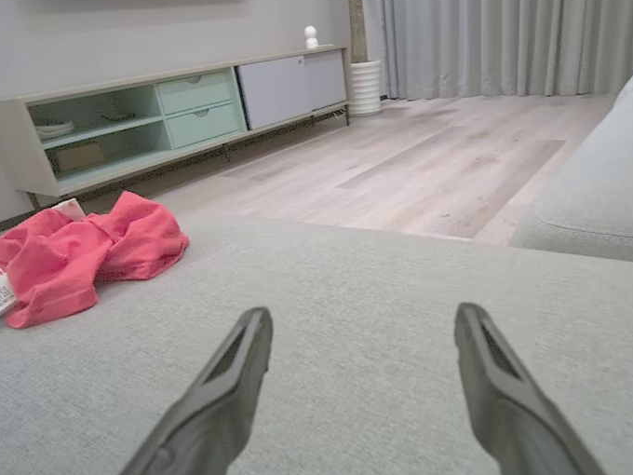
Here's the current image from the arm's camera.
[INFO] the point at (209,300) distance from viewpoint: 39.3 centimetres
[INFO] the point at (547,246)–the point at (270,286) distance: 36.2 centimetres
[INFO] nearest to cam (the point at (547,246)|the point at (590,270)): The point at (590,270)
